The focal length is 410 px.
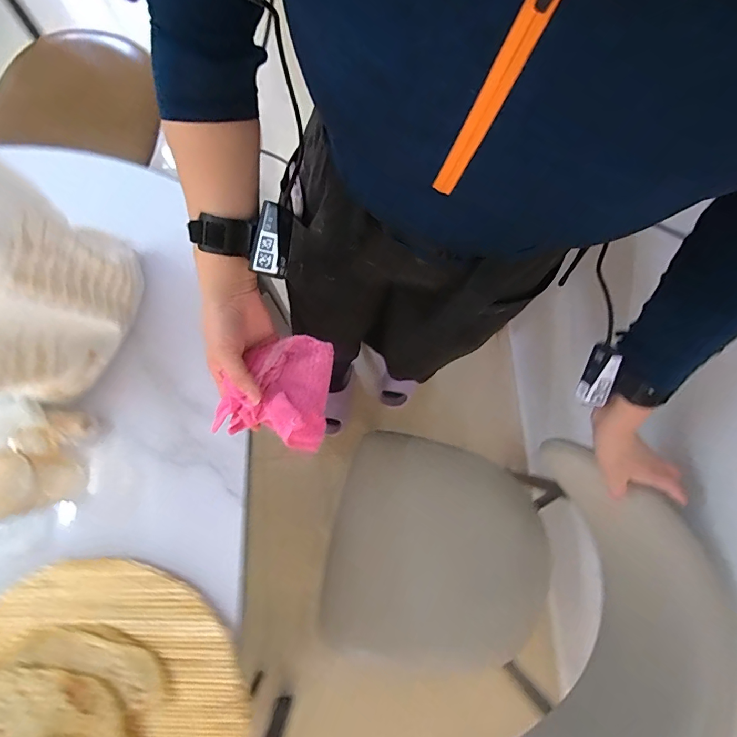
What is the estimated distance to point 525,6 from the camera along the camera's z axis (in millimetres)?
162

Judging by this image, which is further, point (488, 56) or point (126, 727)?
point (126, 727)

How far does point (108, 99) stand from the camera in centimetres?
119.7

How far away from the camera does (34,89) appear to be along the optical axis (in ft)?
3.66

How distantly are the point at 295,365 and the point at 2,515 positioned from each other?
0.40 metres

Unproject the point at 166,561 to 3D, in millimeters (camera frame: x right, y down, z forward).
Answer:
(-274, 262, 561)

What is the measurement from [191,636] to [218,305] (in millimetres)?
423

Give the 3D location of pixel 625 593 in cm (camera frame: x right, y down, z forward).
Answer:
(39.4, 34.4, 63.4)

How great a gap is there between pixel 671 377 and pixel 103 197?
2.746ft

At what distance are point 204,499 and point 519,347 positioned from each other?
947 millimetres

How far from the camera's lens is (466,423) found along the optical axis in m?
1.37

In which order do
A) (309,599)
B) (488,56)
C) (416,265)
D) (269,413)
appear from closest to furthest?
(488,56) < (269,413) < (416,265) < (309,599)

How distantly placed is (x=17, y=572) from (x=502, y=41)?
75.7 centimetres

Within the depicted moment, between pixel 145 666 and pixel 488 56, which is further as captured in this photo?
pixel 145 666

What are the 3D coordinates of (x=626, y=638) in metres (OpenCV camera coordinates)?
(0.376, 0.394, 0.603)

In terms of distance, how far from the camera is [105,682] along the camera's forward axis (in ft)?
1.64

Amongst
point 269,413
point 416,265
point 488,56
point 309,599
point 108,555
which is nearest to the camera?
point 488,56

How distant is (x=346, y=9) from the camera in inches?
7.94

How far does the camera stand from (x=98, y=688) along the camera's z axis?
19.55 inches

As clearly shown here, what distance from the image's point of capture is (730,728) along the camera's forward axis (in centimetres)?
44.0

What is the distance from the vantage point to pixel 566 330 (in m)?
0.99

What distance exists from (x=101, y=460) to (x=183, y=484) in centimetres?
11.5

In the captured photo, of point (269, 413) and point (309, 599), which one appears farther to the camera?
point (309, 599)
